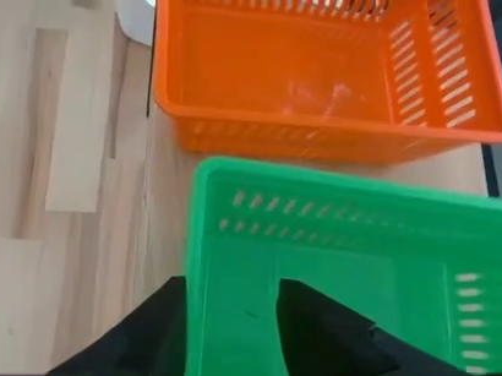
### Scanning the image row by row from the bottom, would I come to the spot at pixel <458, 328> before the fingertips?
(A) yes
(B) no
A

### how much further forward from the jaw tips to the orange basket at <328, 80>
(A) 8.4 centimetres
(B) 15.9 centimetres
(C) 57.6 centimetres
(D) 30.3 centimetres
D

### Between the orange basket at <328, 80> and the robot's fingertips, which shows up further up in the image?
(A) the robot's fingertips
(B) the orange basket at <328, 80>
B

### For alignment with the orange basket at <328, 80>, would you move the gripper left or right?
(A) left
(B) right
B

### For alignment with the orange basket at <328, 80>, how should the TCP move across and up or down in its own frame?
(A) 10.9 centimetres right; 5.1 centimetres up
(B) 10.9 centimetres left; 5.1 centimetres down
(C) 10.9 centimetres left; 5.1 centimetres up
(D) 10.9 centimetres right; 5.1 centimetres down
A

